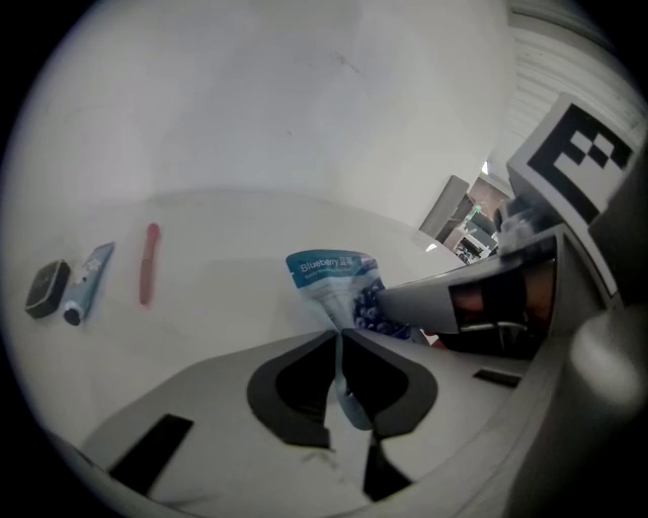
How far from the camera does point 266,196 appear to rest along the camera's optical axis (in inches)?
11.08

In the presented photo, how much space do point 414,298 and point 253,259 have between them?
6.27 inches

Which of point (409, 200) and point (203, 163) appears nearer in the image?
point (203, 163)

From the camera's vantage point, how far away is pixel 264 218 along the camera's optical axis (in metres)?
0.23

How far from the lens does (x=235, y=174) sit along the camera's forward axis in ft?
0.81

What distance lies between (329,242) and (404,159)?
0.48 m

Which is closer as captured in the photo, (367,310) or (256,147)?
(367,310)

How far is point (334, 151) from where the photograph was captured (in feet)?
1.06

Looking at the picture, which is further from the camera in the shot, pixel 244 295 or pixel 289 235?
pixel 289 235

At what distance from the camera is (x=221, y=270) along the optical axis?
5.41 inches

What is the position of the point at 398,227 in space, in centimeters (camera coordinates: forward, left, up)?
(39.2, -19.2, 8.2)

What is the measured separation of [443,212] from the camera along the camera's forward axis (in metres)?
0.86

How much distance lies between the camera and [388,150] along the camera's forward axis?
397 mm

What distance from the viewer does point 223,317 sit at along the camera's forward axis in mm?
107

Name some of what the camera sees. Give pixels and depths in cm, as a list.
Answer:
- sachet (333,287): 12.8 cm

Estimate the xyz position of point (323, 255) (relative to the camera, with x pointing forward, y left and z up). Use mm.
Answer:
(136, 4, 1)

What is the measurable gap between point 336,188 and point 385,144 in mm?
209

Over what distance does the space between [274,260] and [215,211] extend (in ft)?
0.45
